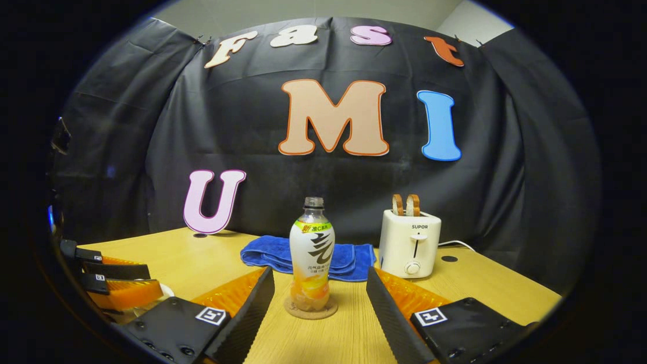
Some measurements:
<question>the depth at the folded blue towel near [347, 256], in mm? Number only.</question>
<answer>439</answer>
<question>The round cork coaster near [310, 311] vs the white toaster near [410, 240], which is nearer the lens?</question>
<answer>round cork coaster</answer>
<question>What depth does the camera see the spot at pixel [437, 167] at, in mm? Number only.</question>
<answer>554</answer>
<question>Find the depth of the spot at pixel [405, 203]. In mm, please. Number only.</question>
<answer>564</answer>
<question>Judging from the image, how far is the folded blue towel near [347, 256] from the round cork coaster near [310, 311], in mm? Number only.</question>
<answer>244</answer>
